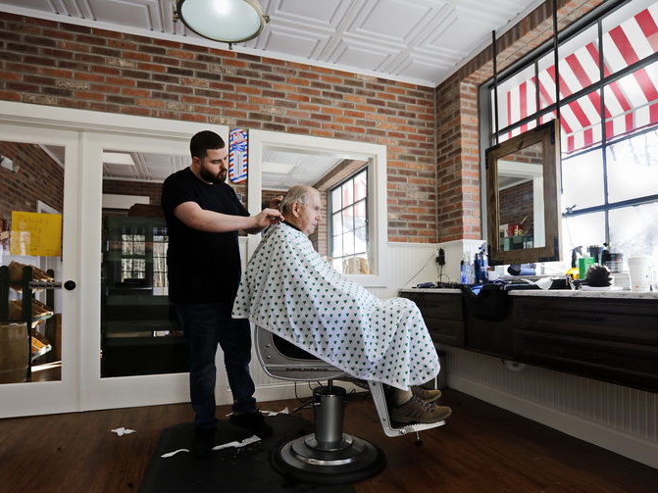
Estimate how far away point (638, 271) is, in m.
1.990
